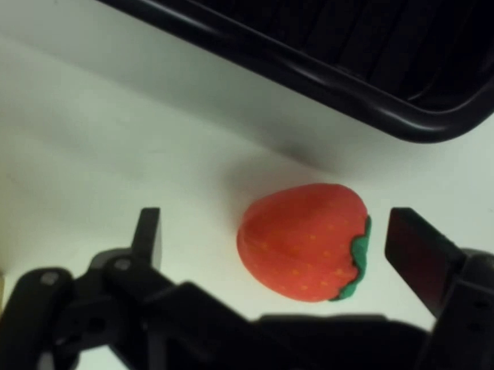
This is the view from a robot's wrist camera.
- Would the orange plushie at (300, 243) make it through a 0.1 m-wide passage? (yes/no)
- yes
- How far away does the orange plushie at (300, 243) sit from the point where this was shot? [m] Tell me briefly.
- It's 0.162 m away.
